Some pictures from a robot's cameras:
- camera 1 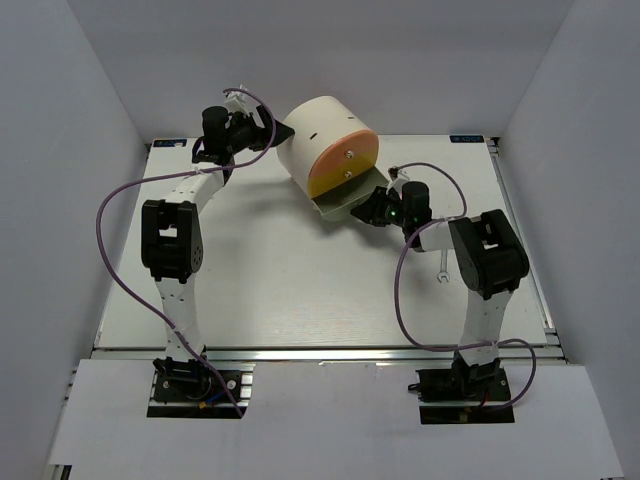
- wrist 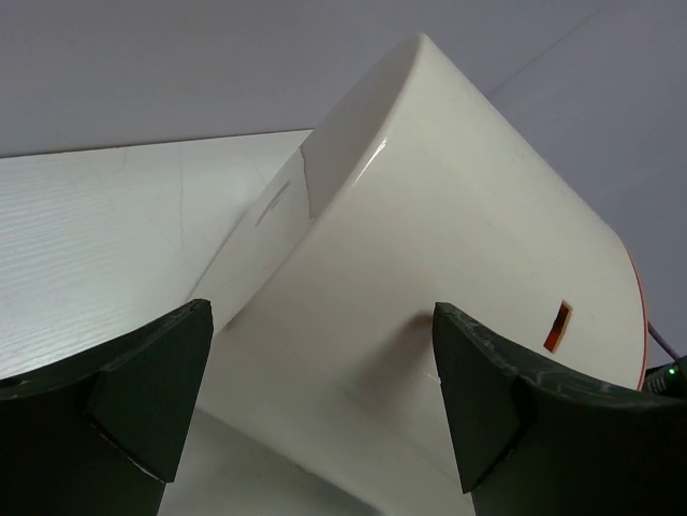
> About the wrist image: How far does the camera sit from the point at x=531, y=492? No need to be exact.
Depth: 74 millimeters.
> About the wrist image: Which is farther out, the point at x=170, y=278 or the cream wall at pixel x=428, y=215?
I'd go with the point at x=170, y=278.
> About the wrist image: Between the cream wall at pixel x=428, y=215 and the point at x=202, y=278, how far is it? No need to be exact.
I get 217 millimeters.
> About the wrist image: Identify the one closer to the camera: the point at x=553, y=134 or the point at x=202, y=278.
The point at x=202, y=278 is nearer the lens.
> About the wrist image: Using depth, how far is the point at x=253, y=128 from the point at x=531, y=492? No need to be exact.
The distance is about 429 millimeters.
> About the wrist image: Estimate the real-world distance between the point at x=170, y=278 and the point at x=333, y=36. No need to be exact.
Roughly 245 millimeters.
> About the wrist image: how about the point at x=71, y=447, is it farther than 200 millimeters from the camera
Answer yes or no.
no
